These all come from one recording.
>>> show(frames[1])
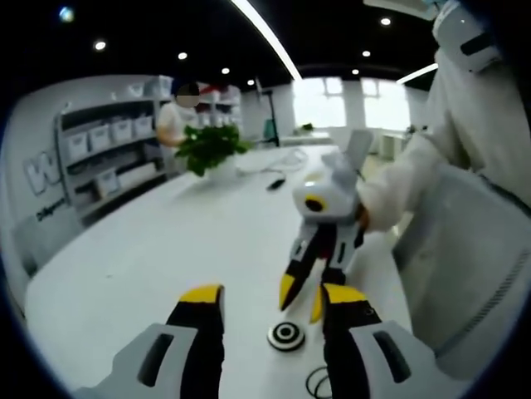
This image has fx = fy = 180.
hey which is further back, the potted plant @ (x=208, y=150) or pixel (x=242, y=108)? pixel (x=242, y=108)
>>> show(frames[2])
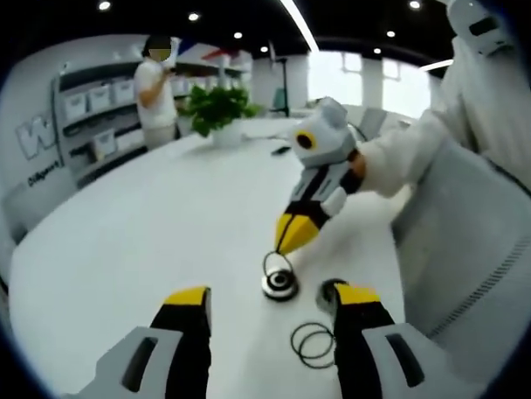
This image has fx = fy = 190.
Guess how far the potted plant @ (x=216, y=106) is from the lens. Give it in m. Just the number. 0.68
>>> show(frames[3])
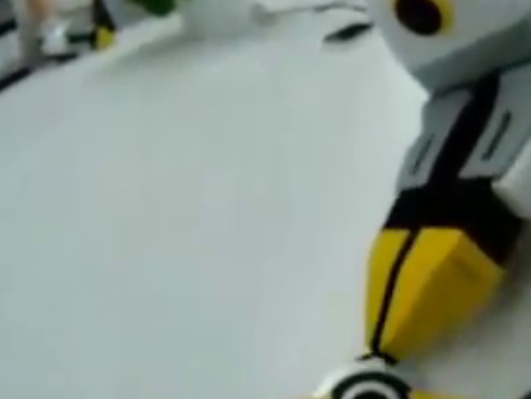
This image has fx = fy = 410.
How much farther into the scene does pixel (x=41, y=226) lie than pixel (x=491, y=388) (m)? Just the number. 0.16
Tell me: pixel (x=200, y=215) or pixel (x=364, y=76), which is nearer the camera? pixel (x=200, y=215)
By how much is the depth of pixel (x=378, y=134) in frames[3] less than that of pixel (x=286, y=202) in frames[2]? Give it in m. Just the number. 0.08
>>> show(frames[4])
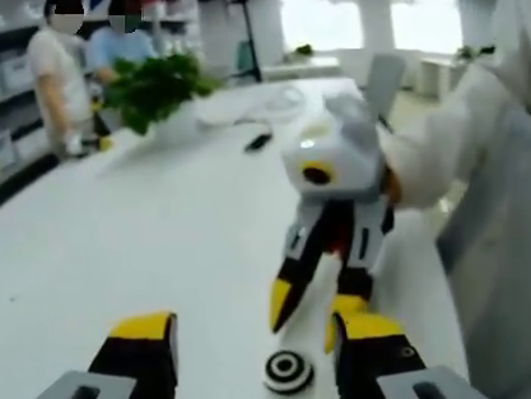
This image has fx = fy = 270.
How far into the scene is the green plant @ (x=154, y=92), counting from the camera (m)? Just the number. 0.65
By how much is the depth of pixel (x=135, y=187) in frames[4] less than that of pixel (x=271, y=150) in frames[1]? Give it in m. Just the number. 1.13
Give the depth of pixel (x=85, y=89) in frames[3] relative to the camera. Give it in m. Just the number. 0.61
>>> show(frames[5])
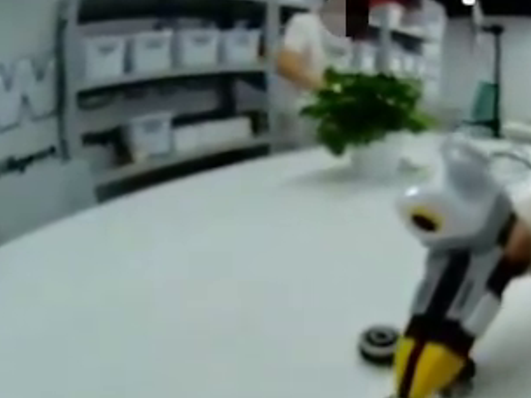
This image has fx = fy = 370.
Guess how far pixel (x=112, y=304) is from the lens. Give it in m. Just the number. 0.47
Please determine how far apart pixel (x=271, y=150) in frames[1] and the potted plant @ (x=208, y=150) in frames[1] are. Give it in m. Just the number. 1.09
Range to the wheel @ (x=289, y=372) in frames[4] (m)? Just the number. 0.18
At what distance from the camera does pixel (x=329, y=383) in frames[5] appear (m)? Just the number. 0.28
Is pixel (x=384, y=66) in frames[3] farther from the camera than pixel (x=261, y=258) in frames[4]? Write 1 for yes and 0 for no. 1
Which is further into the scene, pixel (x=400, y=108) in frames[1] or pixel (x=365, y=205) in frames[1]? pixel (x=400, y=108) in frames[1]
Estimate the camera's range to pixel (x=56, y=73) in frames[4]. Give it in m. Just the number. 0.86
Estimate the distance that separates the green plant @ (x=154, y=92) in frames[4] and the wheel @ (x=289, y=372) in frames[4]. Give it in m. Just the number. 0.71
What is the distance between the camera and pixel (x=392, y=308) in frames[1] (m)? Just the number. 0.17
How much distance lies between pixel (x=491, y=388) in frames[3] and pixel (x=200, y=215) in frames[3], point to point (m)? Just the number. 0.19
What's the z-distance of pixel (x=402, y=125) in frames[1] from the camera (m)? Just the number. 3.66
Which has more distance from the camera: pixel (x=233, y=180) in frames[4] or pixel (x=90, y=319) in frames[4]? pixel (x=233, y=180) in frames[4]
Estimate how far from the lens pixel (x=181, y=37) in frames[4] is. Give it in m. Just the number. 3.47
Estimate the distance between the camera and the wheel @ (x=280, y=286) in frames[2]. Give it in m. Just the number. 0.19
